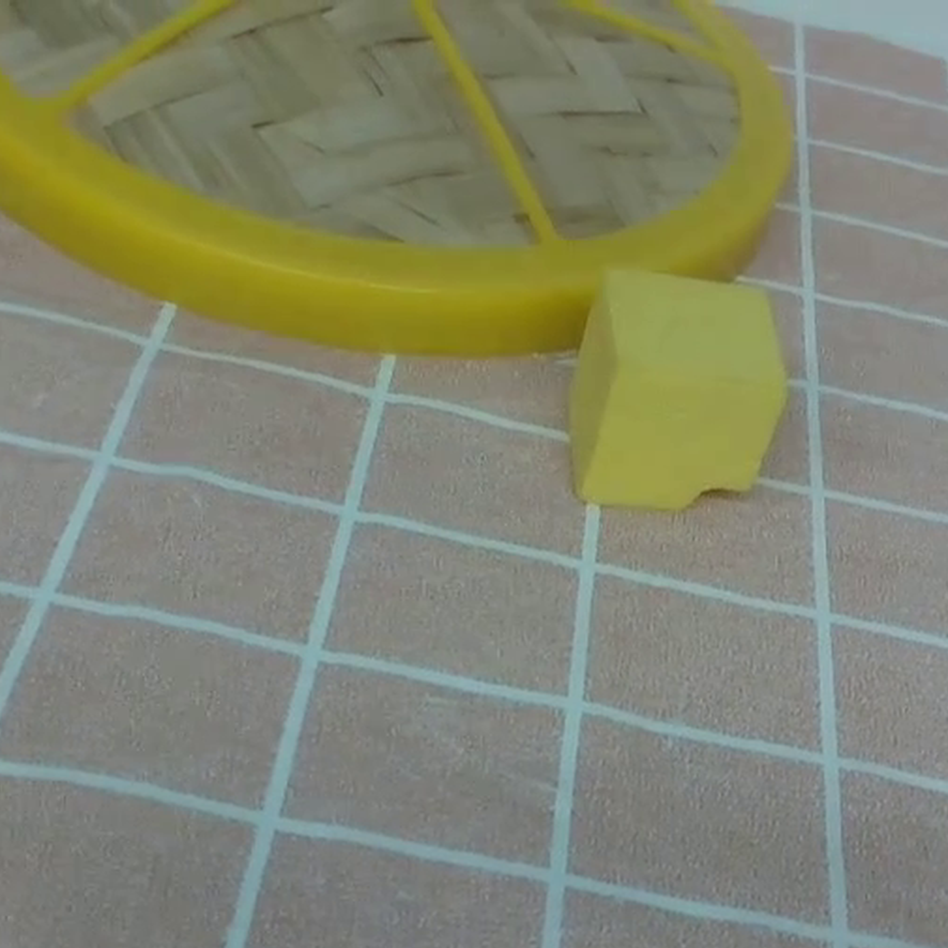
Input: I'm about to grab the yellow cube. How wide is it, in centimeters?
Output: 4 centimeters
